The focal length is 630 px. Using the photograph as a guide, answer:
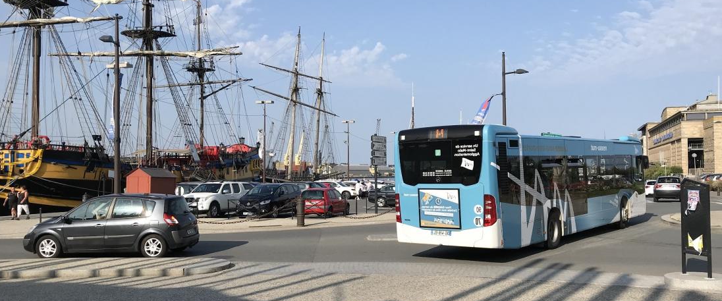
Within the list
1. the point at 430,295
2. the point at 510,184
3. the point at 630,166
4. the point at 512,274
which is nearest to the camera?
the point at 430,295

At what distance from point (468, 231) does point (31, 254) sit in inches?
387

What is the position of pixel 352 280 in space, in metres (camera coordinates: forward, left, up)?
(9.88, 0.13, -2.04)

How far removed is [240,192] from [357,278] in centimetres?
2029

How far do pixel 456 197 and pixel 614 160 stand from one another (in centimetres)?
836

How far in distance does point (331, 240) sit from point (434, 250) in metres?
3.72

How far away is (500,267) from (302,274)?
12.0ft

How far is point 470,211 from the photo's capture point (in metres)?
12.0

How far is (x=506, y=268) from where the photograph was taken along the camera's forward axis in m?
11.4

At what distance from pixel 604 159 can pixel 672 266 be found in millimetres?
6684

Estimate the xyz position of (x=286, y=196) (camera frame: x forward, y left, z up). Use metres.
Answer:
(27.27, 3.20, -2.00)

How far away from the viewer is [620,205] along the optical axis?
1874 cm

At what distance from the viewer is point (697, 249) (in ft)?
29.5

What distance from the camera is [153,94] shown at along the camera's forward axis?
57.3 meters

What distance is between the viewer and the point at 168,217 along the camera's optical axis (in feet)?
43.2

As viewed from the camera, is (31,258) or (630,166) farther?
(630,166)

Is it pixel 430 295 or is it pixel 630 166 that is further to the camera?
pixel 630 166

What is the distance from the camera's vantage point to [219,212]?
2854 centimetres

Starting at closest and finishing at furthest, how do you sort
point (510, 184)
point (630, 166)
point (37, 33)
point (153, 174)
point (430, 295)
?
point (430, 295) < point (510, 184) < point (630, 166) < point (153, 174) < point (37, 33)

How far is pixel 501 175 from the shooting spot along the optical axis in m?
12.1

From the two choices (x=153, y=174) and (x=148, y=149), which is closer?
(x=153, y=174)

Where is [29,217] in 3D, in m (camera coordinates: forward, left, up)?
(28.13, 14.83, -3.00)

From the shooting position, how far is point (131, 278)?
1029 centimetres
